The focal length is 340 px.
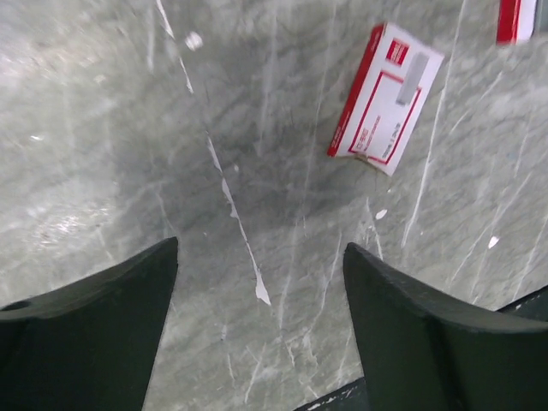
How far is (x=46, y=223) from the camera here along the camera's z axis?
15.5 centimetres

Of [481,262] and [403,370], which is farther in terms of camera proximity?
[481,262]

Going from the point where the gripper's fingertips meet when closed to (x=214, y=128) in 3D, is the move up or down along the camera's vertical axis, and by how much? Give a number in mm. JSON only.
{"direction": "up", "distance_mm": 56}

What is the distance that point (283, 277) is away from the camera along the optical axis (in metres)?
0.205

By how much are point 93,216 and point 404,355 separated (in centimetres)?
14.7

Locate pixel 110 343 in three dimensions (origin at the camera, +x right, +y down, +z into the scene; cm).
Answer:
(-4.3, 3.6, 8.9)

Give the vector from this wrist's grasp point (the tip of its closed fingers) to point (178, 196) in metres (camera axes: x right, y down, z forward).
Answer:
(-0.042, -0.023, 0.019)

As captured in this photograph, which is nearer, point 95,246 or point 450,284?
point 95,246

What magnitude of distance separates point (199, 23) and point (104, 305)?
12.1 cm

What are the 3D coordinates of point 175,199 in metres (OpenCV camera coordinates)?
(-0.049, -0.004, 0.169)

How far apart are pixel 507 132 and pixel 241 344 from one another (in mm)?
220

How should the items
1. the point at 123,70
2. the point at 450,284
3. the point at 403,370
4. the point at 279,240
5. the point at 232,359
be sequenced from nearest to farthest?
the point at 403,370
the point at 123,70
the point at 279,240
the point at 232,359
the point at 450,284

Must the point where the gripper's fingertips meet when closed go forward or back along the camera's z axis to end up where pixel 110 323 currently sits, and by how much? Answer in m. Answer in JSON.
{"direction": "back", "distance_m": 0.061}

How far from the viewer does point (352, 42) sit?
0.166 meters

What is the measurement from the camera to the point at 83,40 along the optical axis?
0.442 feet

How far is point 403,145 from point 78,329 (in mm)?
169

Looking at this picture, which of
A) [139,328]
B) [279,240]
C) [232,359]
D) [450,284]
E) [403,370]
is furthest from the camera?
[450,284]

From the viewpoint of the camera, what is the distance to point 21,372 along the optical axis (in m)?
0.059

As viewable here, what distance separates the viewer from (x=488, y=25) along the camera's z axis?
184 mm

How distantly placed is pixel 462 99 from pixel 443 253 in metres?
0.105

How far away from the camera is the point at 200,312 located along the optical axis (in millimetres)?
198

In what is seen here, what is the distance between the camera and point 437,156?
0.674 feet

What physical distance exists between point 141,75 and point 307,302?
0.161m

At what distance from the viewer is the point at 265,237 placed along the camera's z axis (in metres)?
0.192

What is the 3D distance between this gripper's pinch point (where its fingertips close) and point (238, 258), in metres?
0.046

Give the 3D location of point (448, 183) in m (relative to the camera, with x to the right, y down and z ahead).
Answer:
(0.113, -0.016, 0.216)

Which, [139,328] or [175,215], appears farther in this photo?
[175,215]
